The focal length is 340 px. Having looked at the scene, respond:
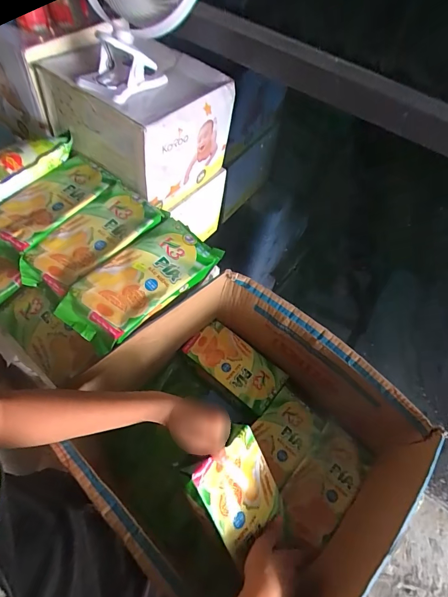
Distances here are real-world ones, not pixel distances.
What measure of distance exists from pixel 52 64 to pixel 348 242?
94.3cm

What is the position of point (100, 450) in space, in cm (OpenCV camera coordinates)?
(-21.3, 26.2, 58.2)

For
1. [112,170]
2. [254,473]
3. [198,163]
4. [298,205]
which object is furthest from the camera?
[298,205]

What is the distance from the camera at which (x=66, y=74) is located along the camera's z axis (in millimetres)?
539

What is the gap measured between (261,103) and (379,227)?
0.606 metres

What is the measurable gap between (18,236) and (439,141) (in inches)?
24.55

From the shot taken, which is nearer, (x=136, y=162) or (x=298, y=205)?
(x=136, y=162)

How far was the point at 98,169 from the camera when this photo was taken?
0.599 meters

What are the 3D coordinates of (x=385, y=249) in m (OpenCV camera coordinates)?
(0.548, -0.163, 1.162)

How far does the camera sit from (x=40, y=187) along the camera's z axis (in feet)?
1.893

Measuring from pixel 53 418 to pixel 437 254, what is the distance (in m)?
1.226

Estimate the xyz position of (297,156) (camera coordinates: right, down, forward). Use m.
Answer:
(0.166, -0.322, 0.777)

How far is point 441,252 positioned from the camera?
114.7cm

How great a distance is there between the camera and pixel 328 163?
78.9 cm

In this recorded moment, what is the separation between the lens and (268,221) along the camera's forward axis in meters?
1.080

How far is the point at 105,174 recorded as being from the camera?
59.7cm

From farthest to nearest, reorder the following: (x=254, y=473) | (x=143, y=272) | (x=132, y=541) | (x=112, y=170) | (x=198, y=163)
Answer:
(x=198, y=163)
(x=112, y=170)
(x=143, y=272)
(x=254, y=473)
(x=132, y=541)

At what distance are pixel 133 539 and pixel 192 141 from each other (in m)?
0.593

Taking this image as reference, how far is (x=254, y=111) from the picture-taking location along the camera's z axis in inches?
27.24

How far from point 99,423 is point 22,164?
1.466 ft

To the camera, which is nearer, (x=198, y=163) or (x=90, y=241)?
(x=90, y=241)

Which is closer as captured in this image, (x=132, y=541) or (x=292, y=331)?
(x=132, y=541)

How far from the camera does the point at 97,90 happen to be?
1.720 ft
